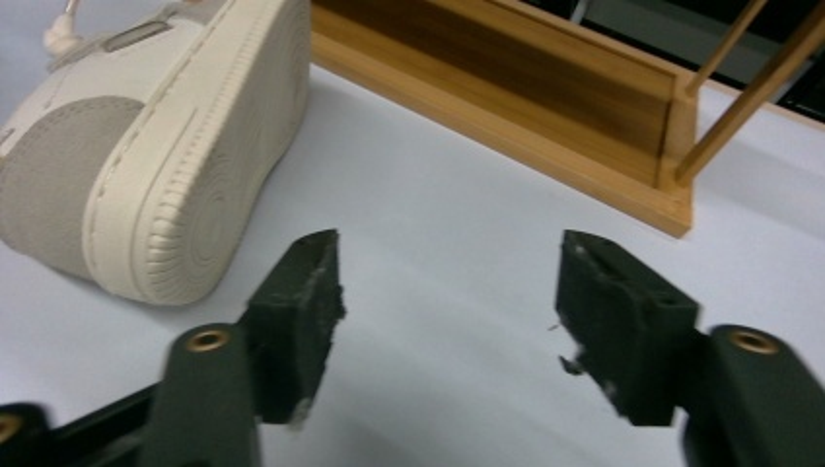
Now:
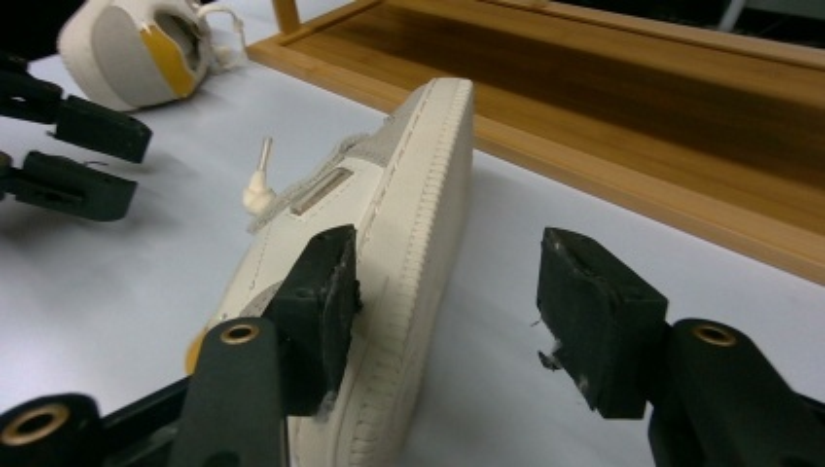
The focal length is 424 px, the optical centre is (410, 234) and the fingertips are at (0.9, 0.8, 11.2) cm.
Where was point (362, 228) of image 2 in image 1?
[176, 70]
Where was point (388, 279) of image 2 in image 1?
[196, 110]
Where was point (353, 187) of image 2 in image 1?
[170, 38]
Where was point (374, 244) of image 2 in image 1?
[186, 82]
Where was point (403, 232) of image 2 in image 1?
[217, 77]
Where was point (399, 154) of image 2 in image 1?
[221, 16]
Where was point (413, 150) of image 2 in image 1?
[235, 14]
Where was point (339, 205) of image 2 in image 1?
[154, 50]
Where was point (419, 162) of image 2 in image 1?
[240, 25]
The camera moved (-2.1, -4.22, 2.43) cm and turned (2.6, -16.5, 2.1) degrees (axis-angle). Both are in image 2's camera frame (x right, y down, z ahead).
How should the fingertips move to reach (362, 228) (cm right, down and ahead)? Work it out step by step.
Same point in image 1: (176, 70)
Lens distortion: small
Corrected for the turn = (176, 70) rotated by (-2.6, 16.5, -2.1) degrees = (314, 113)
Parallax in y = 113 - 228 = -115 px
Pixels from centre = 113 - 234 = -121 px
Depth = (focal length · move down - pixels from centre · move ahead) / parallax = (424 · (-4.22) - (-121) · 2.43) / (-115) = (-1789.28 - (-294.03)) / (-115) = -1495.25 / (-115) = 13.0 cm
Right of the camera = (x - centre x) · depth / focal length = (362 - 410) · 13.0 / 424 = -1.5 cm
Down from the camera = (y - centre y) · depth / focal length = (228 - 234) · 13.0 / 424 = -0.2 cm
Offset = (right, down, depth) - fingertips = (-1.5, -0.2, 13.0) - (0.9, 0.8, 11.2) = (-2.4, -1.0, 1.8) cm
If I closed now, would that point be between the fingertips? no
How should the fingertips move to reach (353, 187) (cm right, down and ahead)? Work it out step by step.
Same point in image 1: (170, 38)
Lens distortion: small
Corrected for the turn = (170, 38) rotated by (-2.6, 16.5, -2.1) degrees = (309, 86)
Parallax in y = 86 - 187 = -101 px
Pixels from centre = 86 - 234 = -148 px
Depth = (focal length · move down - pixels from centre · move ahead) / parallax = (424 · (-4.22) - (-148) · 2.43) / (-101) = (-1789.28 - (-359.64)) / (-101) = -1429.64 / (-101) = 14.2 cm
Right of the camera = (x - centre x) · depth / focal length = (353 - 410) · 14.2 / 424 = -1.9 cm
Down from the camera = (y - centre y) · depth / focal length = (187 - 234) · 14.2 / 424 = -1.6 cm
Offset = (right, down, depth) - fingertips = (-1.9, -1.6, 14.2) - (0.9, 0.8, 11.2) = (-2.8, -2.4, 3.0) cm
If I closed now, would that point be between the fingertips? no
